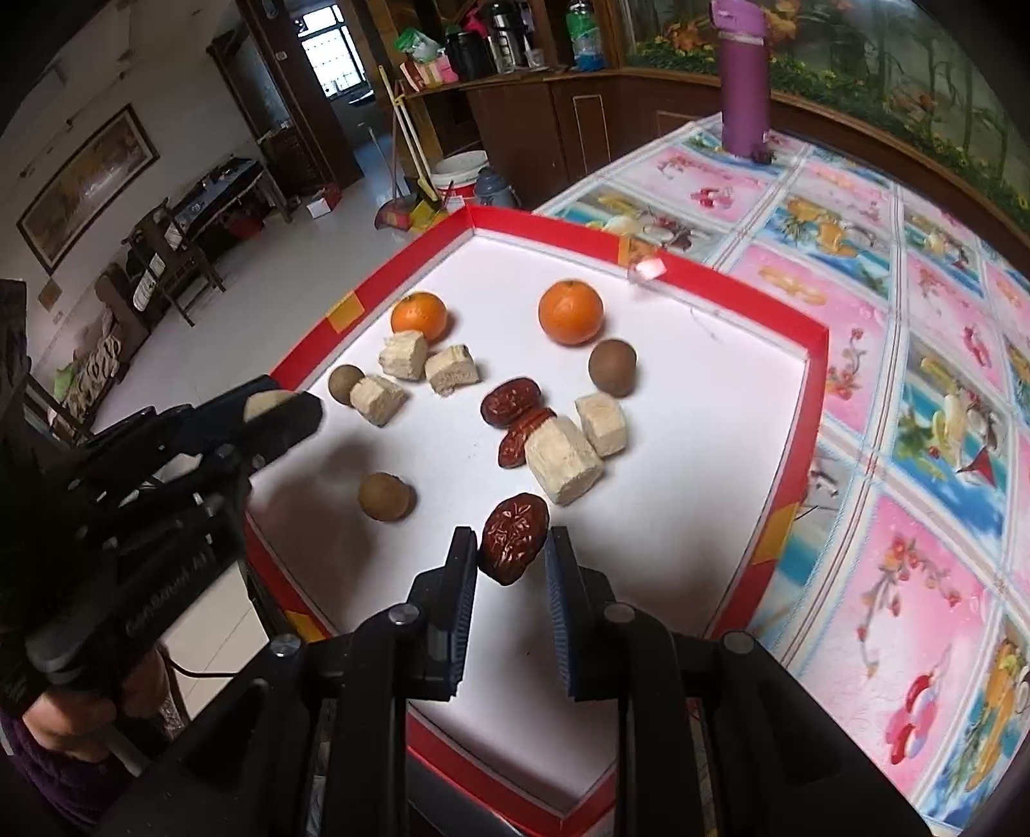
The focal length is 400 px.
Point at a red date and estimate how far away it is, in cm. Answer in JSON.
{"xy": [514, 537], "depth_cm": 11.2}
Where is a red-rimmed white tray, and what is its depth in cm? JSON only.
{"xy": [792, 335], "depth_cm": 17.3}
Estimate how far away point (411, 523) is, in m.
0.170
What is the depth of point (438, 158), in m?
1.656
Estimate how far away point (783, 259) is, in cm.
22.4
